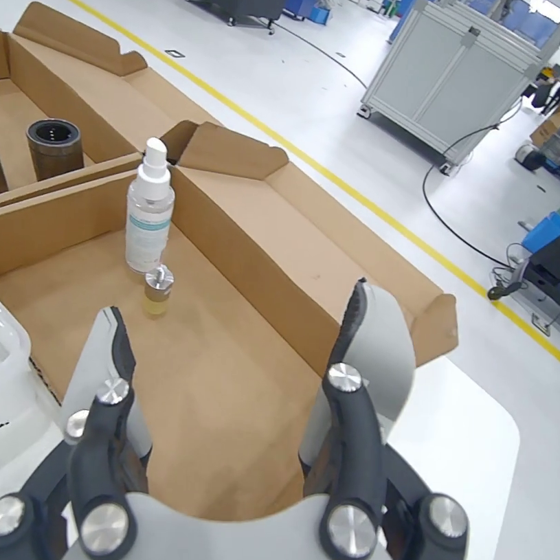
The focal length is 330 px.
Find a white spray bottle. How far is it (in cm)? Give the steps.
Pixel: (148, 200)
Edge pixels: (127, 202), (172, 209)
Size in the image = sqrt((172 - 127)^2 + (209 - 202)^2) = 46 px
Physical size: about 3.8 cm
Distance from the camera = focal length * physical size / size in the image = 330 * 3.8 / 46 = 27.3 cm
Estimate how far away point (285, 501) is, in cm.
25.8
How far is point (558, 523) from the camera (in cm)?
103.5
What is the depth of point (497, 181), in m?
2.738
